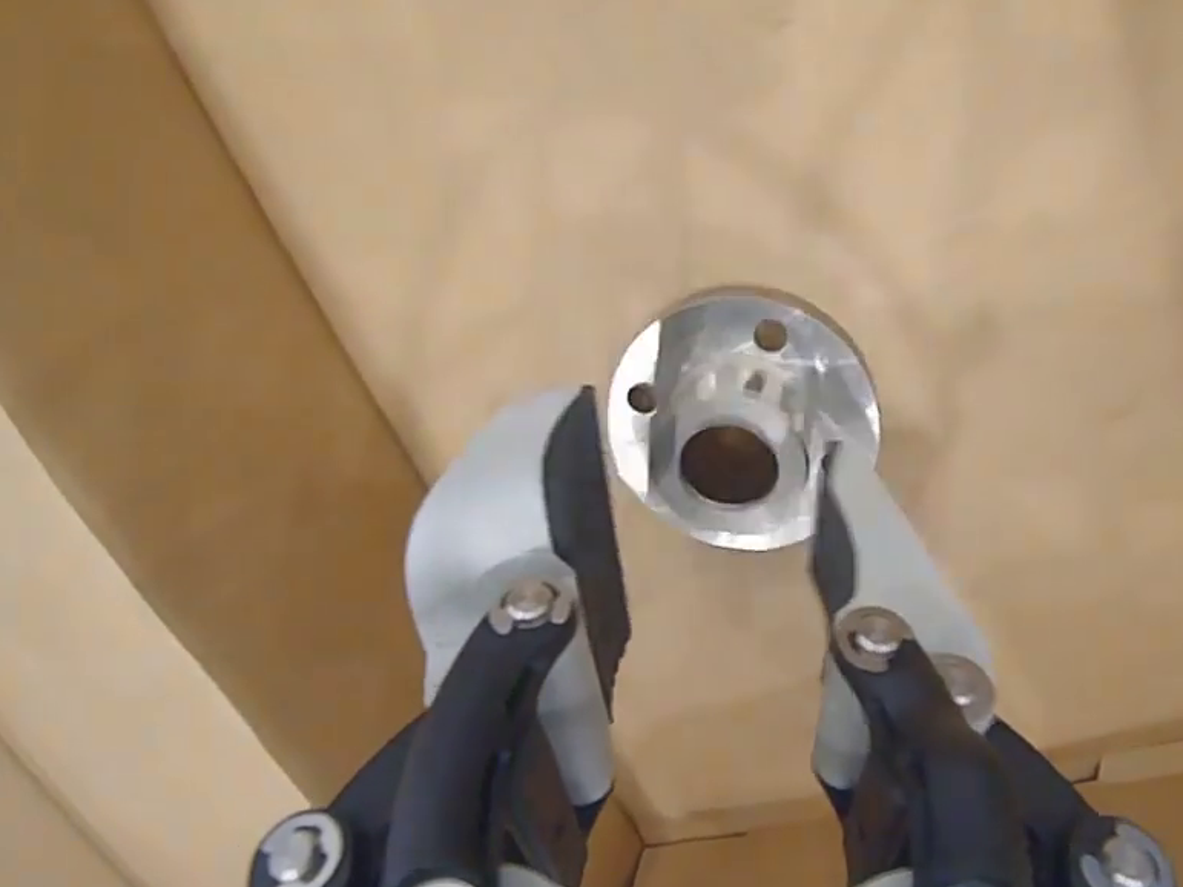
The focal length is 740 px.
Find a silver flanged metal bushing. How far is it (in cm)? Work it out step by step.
Position in the image: (732, 395)
Edges: (658, 514), (822, 315)
Span in the image = sqrt((822 - 658)^2 + (514 - 315)^2) = 258 px
Real span ≈ 5.2 cm
Distance from the camera = focal length * real span / span in the image = 740 * 5.2 / 258 = 14.9 cm
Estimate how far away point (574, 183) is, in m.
0.136
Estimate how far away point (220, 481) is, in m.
0.126
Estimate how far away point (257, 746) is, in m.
0.127
